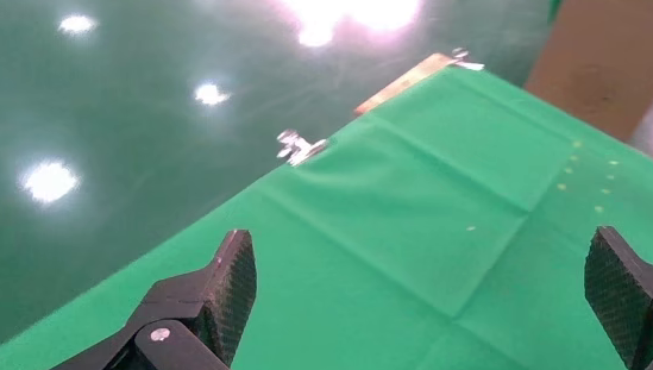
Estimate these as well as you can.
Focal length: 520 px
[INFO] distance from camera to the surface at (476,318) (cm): 64.2
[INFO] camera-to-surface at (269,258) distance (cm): 64.8
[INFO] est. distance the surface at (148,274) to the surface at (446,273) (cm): 37.4
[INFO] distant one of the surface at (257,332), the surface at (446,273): surface at (446,273)
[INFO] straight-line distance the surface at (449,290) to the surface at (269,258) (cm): 23.8
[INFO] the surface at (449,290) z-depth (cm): 66.8
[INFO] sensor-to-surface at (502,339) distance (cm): 62.7
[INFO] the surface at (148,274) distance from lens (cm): 61.5
